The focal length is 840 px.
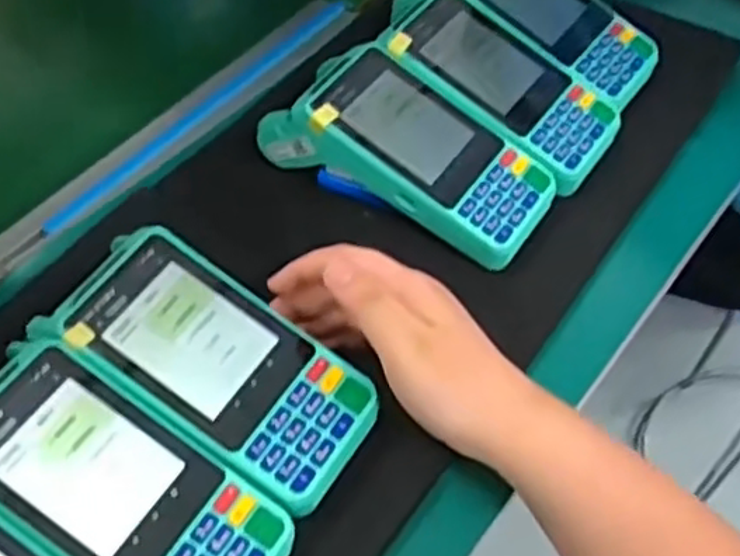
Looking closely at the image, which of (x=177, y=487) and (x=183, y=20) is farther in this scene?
(x=183, y=20)

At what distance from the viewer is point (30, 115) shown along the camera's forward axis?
95.0 centimetres

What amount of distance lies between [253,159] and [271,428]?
0.696 ft

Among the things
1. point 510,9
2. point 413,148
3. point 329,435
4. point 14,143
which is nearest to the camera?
point 329,435

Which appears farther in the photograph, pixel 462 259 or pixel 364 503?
pixel 462 259

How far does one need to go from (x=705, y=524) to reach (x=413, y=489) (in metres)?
0.131

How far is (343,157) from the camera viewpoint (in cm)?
49.3

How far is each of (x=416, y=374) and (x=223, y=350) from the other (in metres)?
0.095

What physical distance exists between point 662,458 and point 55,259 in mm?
1215

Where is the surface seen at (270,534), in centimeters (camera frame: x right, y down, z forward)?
(-4.4, 11.3, 36.4)

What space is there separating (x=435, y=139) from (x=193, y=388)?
211mm

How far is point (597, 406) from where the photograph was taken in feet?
4.662

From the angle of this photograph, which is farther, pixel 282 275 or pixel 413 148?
pixel 413 148

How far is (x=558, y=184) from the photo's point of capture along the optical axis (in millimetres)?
514

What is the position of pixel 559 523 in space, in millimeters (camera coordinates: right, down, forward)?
(84, 109, 371)

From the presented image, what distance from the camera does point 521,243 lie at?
49.0cm

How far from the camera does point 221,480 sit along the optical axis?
37.0 cm

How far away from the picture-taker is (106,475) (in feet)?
1.172

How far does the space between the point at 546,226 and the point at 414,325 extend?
0.546ft

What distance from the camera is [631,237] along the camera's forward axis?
0.516m

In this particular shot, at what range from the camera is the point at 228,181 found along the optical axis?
0.526 metres

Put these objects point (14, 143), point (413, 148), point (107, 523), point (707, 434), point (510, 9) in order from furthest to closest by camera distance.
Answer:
point (707, 434) → point (14, 143) → point (510, 9) → point (413, 148) → point (107, 523)

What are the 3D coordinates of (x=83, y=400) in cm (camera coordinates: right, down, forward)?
(-12.8, 5.5, 37.0)
